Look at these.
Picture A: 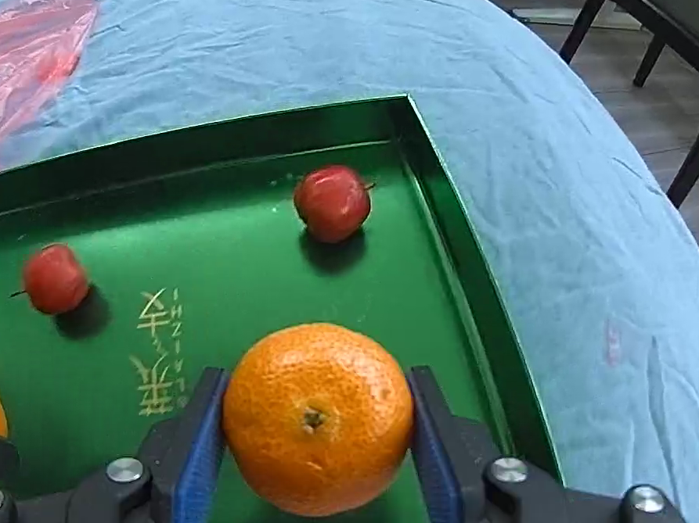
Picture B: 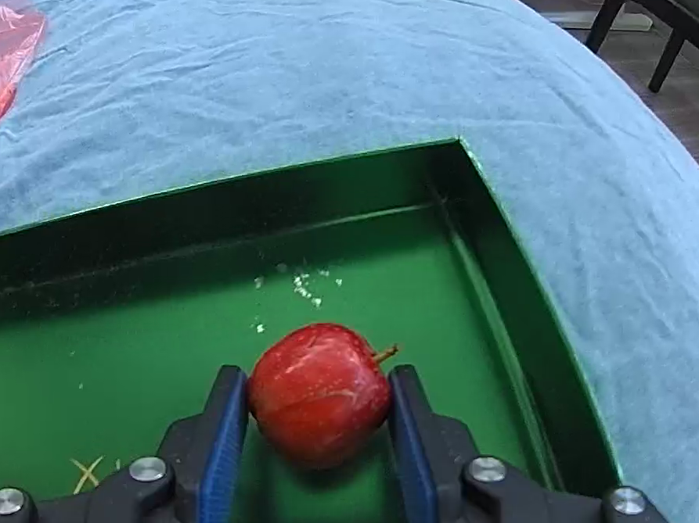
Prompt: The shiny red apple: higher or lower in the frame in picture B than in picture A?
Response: Lower.

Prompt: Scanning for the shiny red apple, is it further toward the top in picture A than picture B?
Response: Yes.

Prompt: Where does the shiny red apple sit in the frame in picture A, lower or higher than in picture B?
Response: Higher.

